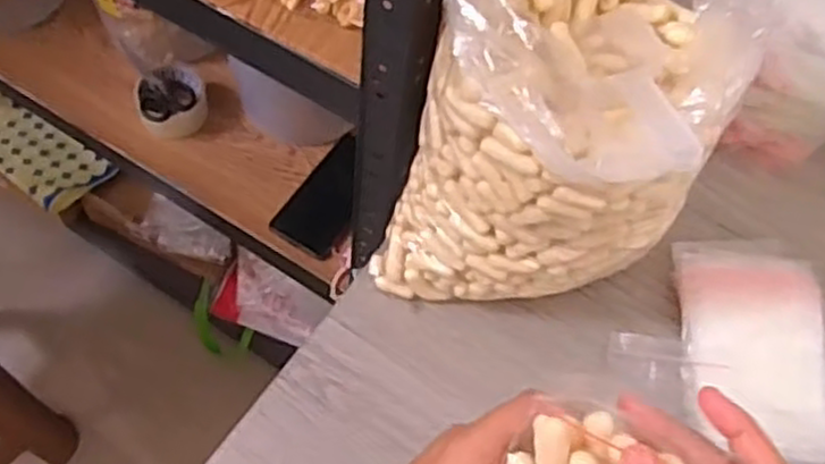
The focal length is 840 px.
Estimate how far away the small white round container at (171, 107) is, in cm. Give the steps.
Edge pixels: (134, 101), (208, 101)
Real span ≈ 9.2 cm
Apparent span = 208 - 134 = 74 px
Distance from the camera = focal length * real span / apparent span = 840 * 9.2 / 74 = 104.4 cm
